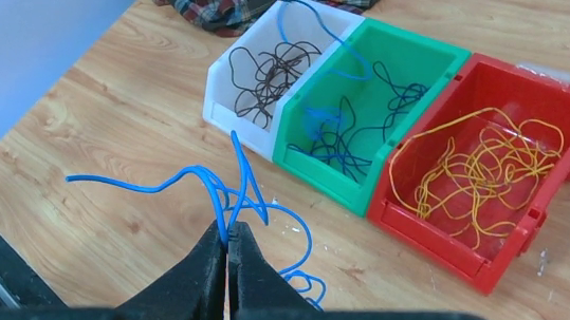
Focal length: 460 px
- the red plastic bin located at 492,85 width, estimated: 12 cm.
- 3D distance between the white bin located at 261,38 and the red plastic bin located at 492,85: 26 cm.
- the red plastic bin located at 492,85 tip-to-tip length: 18 cm.
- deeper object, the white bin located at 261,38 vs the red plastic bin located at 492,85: The white bin.
